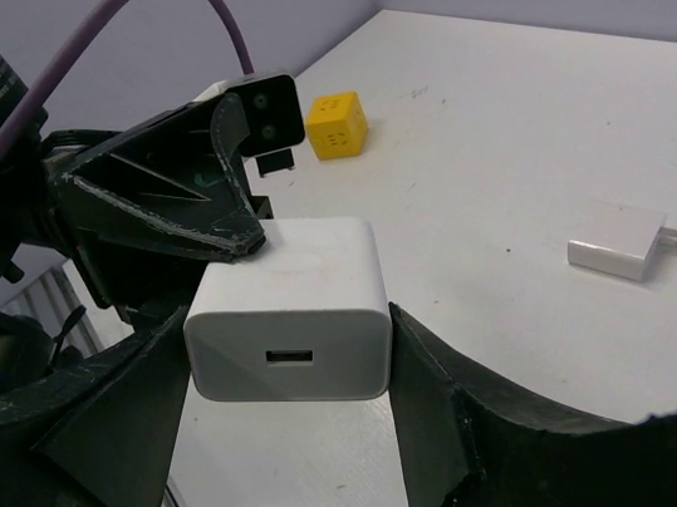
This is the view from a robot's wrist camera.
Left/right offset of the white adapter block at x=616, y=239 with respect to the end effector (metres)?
From here, 0.252 metres to the right.
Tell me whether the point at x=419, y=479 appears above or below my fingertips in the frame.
The point at x=419, y=479 appears below the fingertips in the frame.
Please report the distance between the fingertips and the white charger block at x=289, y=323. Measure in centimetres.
2.5 centimetres in a straight line.
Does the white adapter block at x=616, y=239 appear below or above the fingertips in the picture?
The white adapter block at x=616, y=239 appears above the fingertips in the picture.
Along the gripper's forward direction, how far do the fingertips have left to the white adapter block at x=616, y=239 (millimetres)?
Around 182 millimetres to go.
